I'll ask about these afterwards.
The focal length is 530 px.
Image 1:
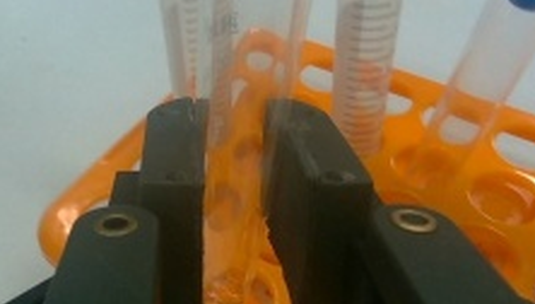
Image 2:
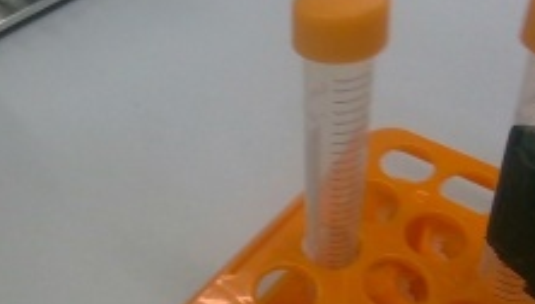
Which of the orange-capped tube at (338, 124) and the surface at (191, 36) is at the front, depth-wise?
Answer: the orange-capped tube at (338, 124)
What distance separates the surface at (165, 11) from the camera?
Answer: around 38.3cm
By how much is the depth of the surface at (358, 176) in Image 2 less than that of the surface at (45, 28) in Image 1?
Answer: 15.3cm
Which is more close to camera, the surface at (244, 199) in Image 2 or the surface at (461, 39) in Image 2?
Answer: the surface at (244, 199) in Image 2
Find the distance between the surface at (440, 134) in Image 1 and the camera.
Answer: around 15.0cm
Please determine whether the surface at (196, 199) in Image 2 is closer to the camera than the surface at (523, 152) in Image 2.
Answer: no
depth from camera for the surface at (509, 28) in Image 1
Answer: around 12.1cm
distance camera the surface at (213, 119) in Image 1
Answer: around 8.1cm
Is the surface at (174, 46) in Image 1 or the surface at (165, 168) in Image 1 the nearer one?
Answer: the surface at (165, 168) in Image 1
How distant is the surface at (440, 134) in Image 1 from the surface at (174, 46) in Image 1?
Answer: around 7.6cm
